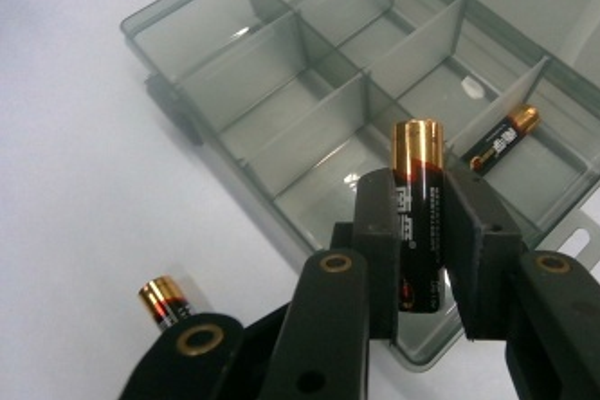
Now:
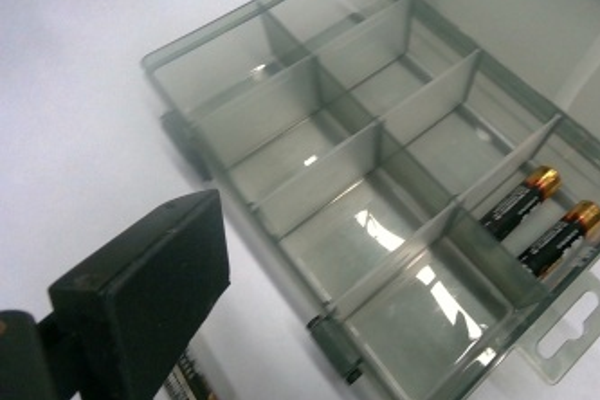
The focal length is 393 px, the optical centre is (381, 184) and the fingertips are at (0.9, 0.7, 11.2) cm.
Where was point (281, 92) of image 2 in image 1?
[266, 50]
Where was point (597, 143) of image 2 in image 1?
[586, 83]
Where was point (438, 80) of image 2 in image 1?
[422, 29]
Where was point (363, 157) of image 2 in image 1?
[352, 112]
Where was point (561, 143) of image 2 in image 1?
[550, 88]
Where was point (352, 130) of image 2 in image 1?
[339, 86]
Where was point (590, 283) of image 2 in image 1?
[581, 221]
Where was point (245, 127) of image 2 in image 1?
[232, 88]
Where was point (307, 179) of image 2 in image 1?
[296, 133]
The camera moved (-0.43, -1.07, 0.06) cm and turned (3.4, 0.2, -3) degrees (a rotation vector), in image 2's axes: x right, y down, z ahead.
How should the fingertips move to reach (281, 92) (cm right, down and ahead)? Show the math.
Match in image 1: (266, 50)
Lens distortion: small
Corrected for the turn = (266, 50) rotated by (-3.4, -0.2, 3) degrees = (273, 70)
Parallax in y = 70 - 92 = -22 px
Pixels from centre = 70 - 184 = -114 px
Depth = (focal length * move down - pixels from centre * move ahead) / parallax = (393 * (-1.07) - (-114) * 0.06) / (-22) = (-420.51 - (-6.84)) / (-22) = -413.67 / (-22) = 18.8 cm
Right of the camera = (x - centre x) * depth / focal length = (281 - 381) * 18.8 / 393 = -4.8 cm
Down from the camera = (y - centre y) * depth / focal length = (92 - 184) * 18.8 / 393 = -4.4 cm
Offset = (right, down, depth) - fingertips = (-4.8, -4.4, 18.8) - (0.9, 0.7, 11.2) = (-5.7, -5.1, 7.6) cm
Is that point where the fingertips would close? no
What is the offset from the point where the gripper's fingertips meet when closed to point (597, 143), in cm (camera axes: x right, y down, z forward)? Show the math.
Match in image 1: (586, 83)
Lens distortion: small
Corrected for the turn = (586, 83) rotated by (-3.4, -0.2, 3) degrees = (586, 118)
Parallax in y = 118 - 143 = -25 px
Pixels from centre = 118 - 184 = -66 px
Depth = (focal length * move down - pixels from centre * move ahead) / parallax = (393 * (-1.07) - (-66) * 0.06) / (-25) = (-420.51 - (-3.96)) / (-25) = -416.55 / (-25) = 16.7 cm
Right of the camera = (x - centre x) * depth / focal length = (597 - 381) * 16.7 / 393 = 9.2 cm
Down from the camera = (y - centre y) * depth / focal length = (143 - 184) * 16.7 / 393 = -1.7 cm
Offset = (right, down, depth) - fingertips = (9.2, -1.7, 16.7) - (0.9, 0.7, 11.2) = (8.3, -2.4, 5.5) cm
Is that point where the fingertips would close? no
